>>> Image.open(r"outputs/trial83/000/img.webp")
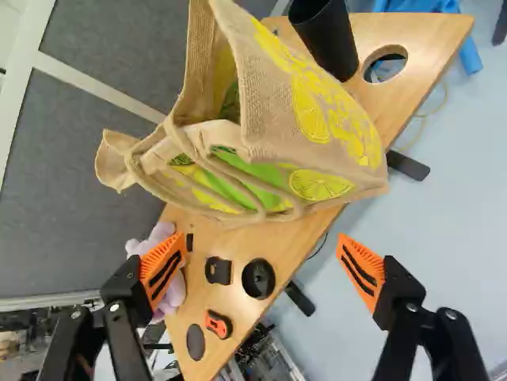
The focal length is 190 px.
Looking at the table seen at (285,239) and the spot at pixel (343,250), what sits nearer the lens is the spot at pixel (343,250).
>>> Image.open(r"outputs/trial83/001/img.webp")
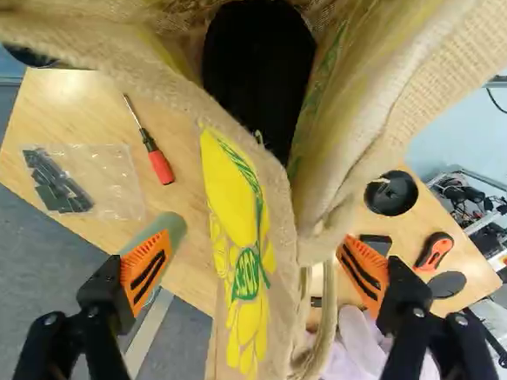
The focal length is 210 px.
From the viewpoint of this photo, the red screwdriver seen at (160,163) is 0.392 m away.
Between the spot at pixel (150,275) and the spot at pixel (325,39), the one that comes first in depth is the spot at pixel (150,275).
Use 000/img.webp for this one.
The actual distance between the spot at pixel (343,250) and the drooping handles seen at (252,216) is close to 0.267 m.
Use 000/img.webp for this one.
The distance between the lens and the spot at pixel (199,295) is 0.581 m.
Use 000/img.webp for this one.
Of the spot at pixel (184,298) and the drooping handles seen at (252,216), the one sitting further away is the spot at pixel (184,298).
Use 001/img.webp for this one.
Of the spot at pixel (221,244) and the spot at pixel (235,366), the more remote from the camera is the spot at pixel (221,244).
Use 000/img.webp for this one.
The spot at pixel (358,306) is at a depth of 0.913 m.
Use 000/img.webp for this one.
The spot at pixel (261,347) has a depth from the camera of 0.991 m.
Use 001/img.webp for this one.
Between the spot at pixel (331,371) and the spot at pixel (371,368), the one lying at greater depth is the spot at pixel (331,371).
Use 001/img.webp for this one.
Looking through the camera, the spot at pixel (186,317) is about 0.569 m away.
